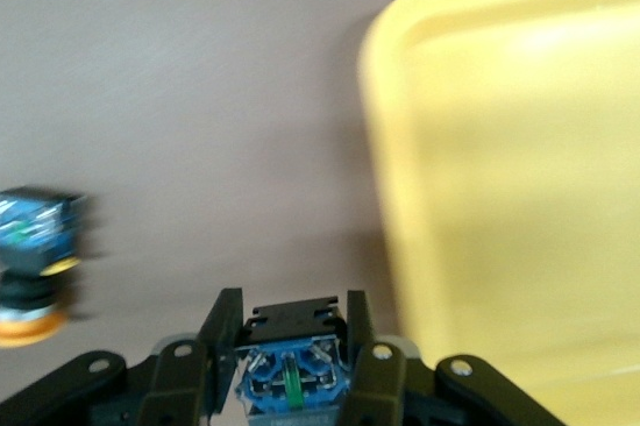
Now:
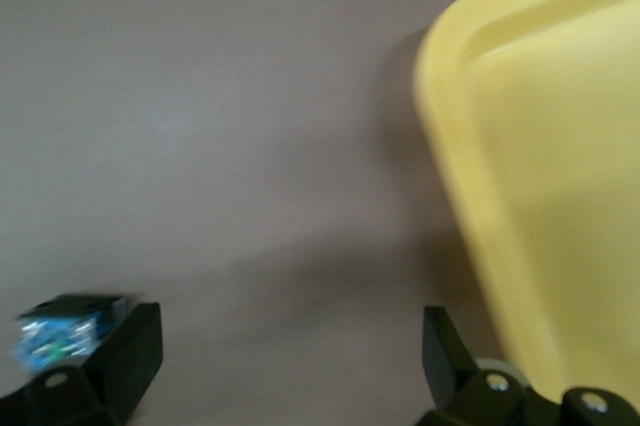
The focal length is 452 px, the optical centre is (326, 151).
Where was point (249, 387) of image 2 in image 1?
[182, 286]
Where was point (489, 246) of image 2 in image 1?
[394, 195]
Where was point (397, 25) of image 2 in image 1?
[357, 4]
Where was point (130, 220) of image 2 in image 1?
[100, 130]
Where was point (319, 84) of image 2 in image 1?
[283, 42]
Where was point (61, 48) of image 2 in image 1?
out of view
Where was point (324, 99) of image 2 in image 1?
[285, 55]
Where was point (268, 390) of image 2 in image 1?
[198, 291]
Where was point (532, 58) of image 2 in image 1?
[460, 54]
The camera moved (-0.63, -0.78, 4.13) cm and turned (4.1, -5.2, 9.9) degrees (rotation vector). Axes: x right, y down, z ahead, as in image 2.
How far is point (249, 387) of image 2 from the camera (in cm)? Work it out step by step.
Same point in image 1: (182, 286)
Lens distortion: small
Corrected for the turn = (182, 286) rotated by (-4.1, 5.2, -9.9) degrees = (251, 338)
Shift in y = 338 - 387 = -49 px
Pixels from centre = 338 - 151 = 187 px
Depth = (focal length · move down - pixels from centre · move ahead) / shift = (452 · (-0.78) - 187 · 4.13) / (-49) = (-352.56 - 772.31) / (-49) = -1124.87 / (-49) = 23.0 cm
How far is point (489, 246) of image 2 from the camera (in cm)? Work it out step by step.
Same point in image 1: (394, 195)
Lens distortion: small
Corrected for the turn = (394, 195) rotated by (-4.1, 5.2, -9.9) degrees = (447, 213)
Shift in x = 447 - 489 = -42 px
Pixels from centre = 447 - 326 = 121 px
Depth = (focal length · move right - pixels from centre · move ahead) / shift = (452 · (-0.63) - 121 · 4.13) / (-42) = (-284.76 - 499.73) / (-42) = -784.49 / (-42) = 18.7 cm
